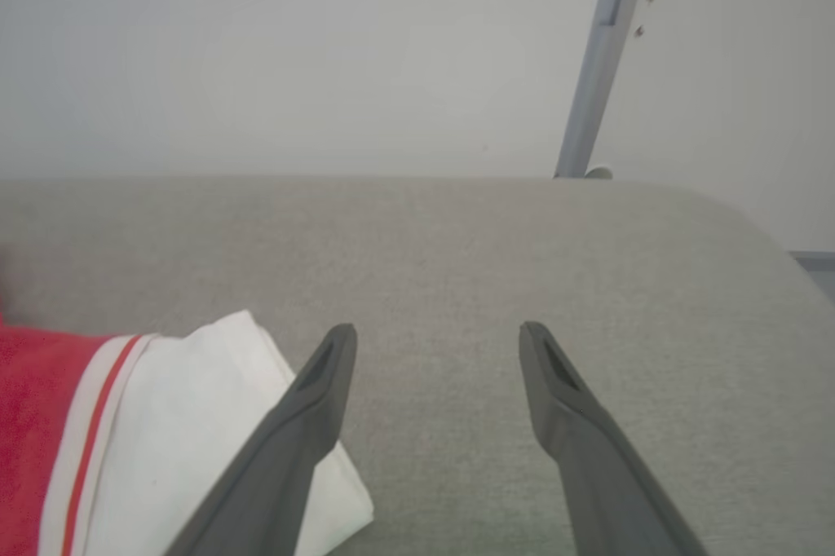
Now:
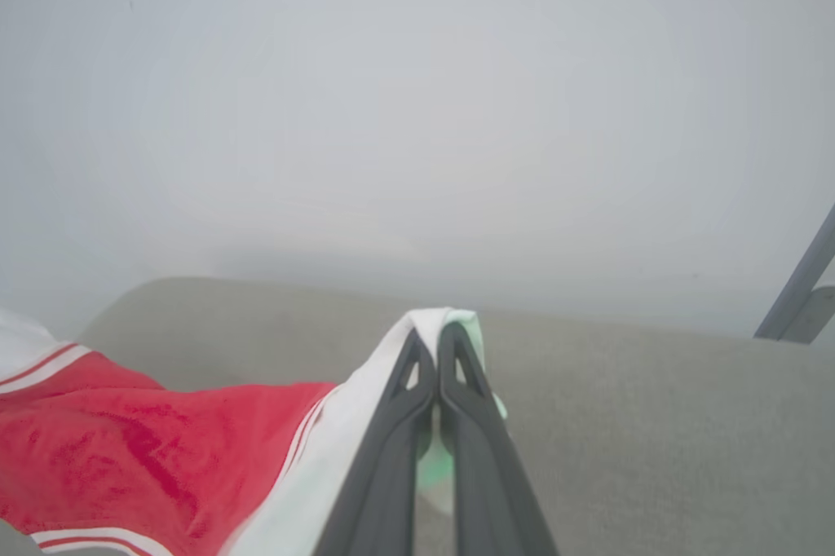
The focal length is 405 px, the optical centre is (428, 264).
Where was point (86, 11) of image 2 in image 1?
out of view
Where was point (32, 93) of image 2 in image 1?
out of view
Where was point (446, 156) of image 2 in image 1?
[195, 8]
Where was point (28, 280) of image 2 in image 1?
out of view
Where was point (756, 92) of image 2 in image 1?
out of view
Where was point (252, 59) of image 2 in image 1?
out of view
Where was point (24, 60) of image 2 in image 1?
out of view
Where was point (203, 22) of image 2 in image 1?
out of view
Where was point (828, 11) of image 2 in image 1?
out of view
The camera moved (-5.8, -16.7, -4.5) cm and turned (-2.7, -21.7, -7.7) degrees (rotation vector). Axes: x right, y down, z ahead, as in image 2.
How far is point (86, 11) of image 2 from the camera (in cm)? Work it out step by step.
Same point in image 1: out of view, so can't triangulate
Estimated depth ≈ 46.3 cm
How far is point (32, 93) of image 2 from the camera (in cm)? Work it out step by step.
Same point in image 1: out of view, so can't triangulate
Estimated depth ≈ 57.0 cm
